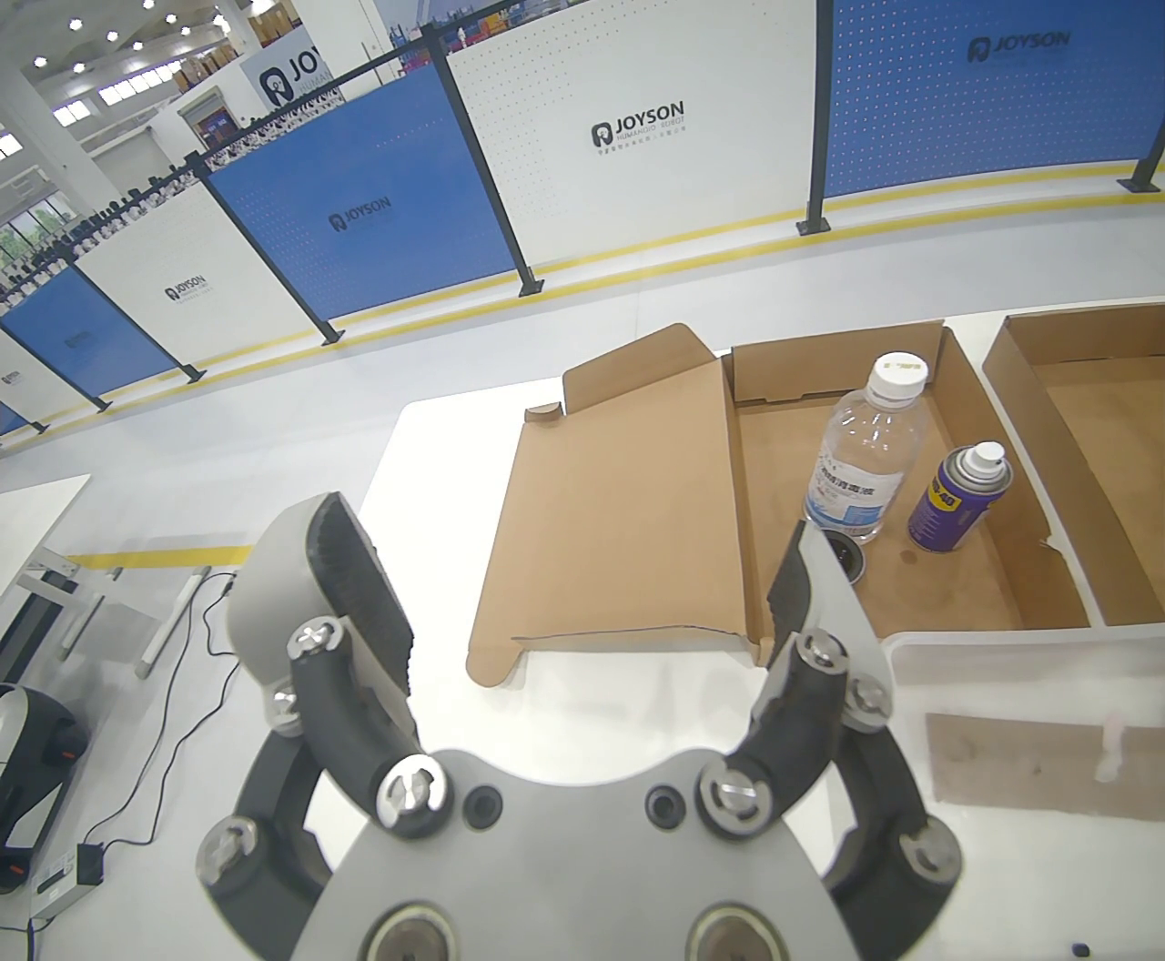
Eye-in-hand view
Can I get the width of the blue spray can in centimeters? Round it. approx. 4 centimetres
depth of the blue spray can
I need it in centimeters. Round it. approx. 30 centimetres
